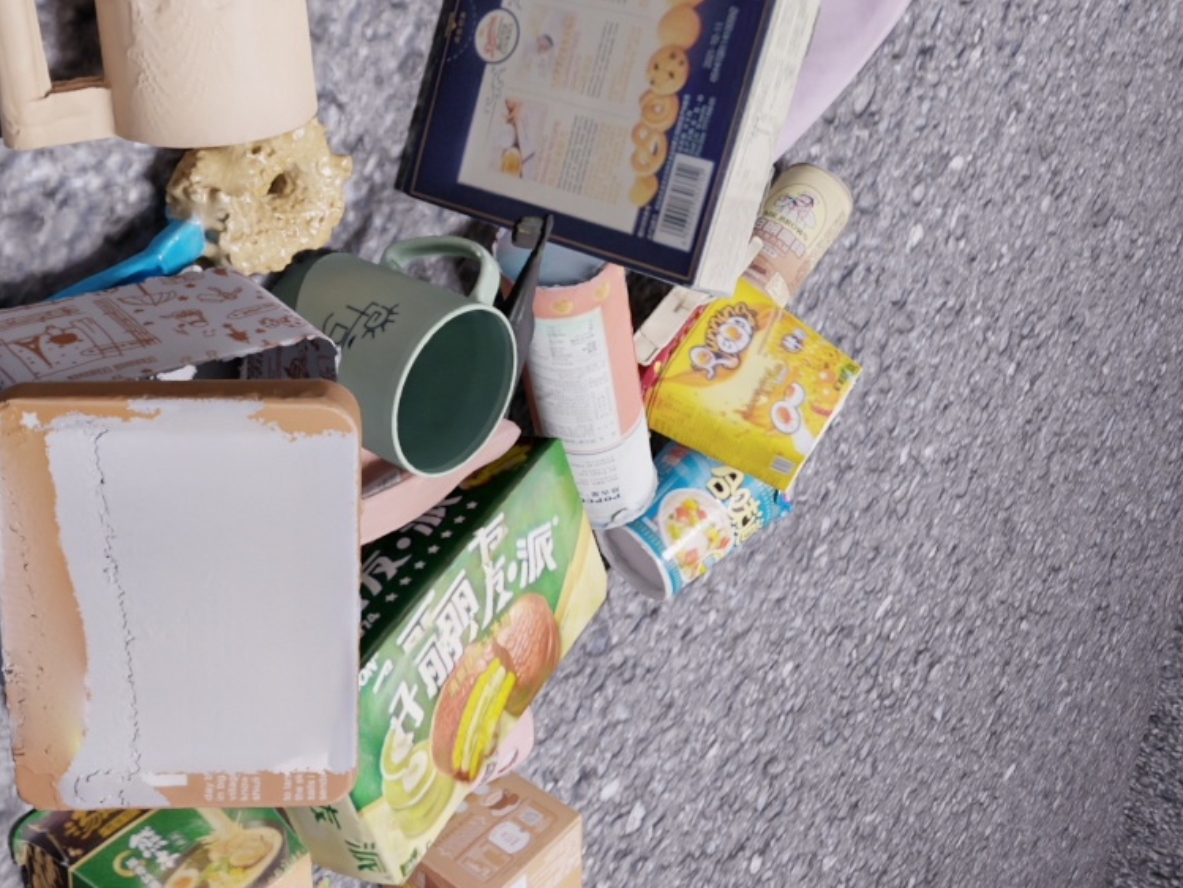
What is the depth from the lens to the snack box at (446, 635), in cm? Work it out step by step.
Edges: (562, 448), (305, 844)
Actual size across the view ≈ 25.5 cm
Apparent size = √((562 - 305)² + (844 - 448)²) = 472 px
Focal length ≈ 1450 px
Distance = focal length · actual size / apparent size = 1450 · 25.5 / 472 = 78.3 cm
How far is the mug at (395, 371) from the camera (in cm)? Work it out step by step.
Edges: (271, 291), (497, 291)
Actual size across the view ≈ 10.8 cm
Apparent size = 497 - 271 = 226 px
Distance = focal length · actual size / apparent size = 1450 · 10.8 / 226 = 69.3 cm
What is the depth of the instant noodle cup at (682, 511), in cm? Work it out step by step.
Edges: (631, 585), (766, 484)
Actual size across the view ≈ 11.5 cm
Apparent size = √((766 - 631)² + (585 - 484)²) = 169 px
Distance = focal length · actual size / apparent size = 1450 · 11.5 / 169 = 98.7 cm
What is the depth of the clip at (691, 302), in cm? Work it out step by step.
Edges: (635, 355), (757, 237)
Actual size across the view ≈ 9.9 cm
Apparent size = √((757 - 635)² + (355 - 237)²) = 170 px
Distance = focal length · actual size / apparent size = 1450 · 9.9 / 170 = 84.4 cm
